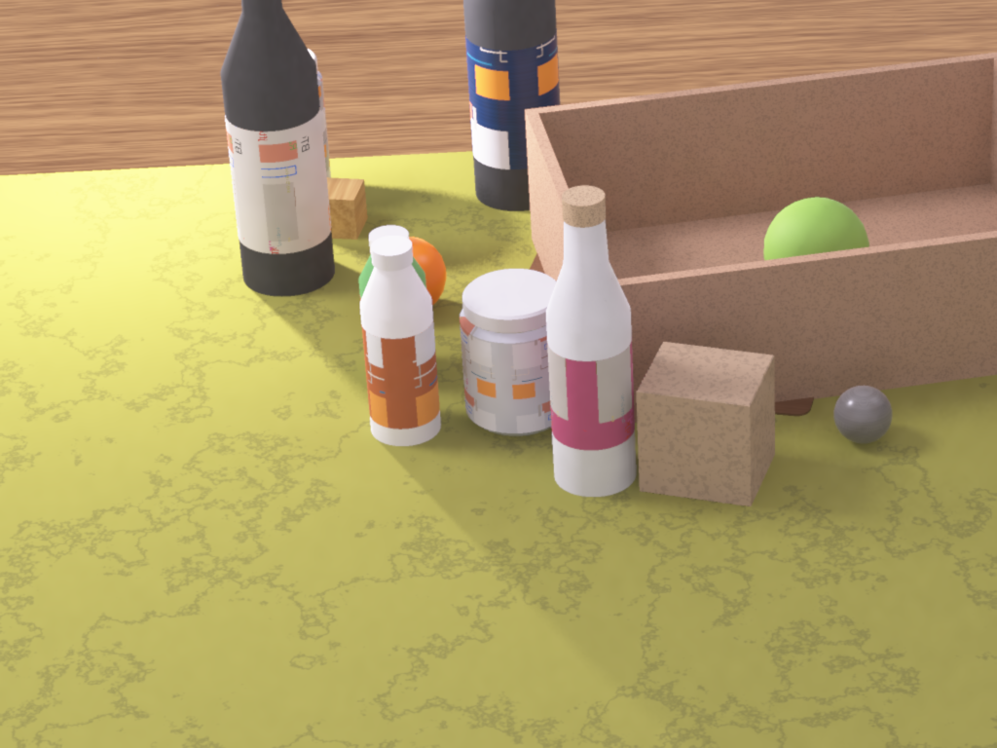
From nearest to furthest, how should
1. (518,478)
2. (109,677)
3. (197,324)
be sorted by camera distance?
1. (109,677)
2. (518,478)
3. (197,324)

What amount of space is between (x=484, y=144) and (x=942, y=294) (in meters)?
0.466

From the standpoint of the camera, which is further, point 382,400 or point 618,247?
point 618,247

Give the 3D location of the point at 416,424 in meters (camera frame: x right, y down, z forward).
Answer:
(-0.061, 0.037, 2.304)

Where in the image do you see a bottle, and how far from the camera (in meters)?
[399,348], 2.267 meters

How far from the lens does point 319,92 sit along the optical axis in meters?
2.589

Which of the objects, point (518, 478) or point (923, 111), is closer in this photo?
point (518, 478)

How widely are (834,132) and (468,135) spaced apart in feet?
6.976

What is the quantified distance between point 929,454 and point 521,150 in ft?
1.642

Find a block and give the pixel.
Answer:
[347, 206]

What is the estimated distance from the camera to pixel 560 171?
241.6cm

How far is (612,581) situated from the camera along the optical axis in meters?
2.149

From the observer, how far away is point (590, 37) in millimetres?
4924

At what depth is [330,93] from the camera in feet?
15.749

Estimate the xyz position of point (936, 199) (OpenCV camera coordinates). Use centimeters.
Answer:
(36.6, -14.6, 258.9)

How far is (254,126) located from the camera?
2.434m

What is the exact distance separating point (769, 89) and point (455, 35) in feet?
8.092

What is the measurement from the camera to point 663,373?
2.216 metres

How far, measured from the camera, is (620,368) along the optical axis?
2194mm
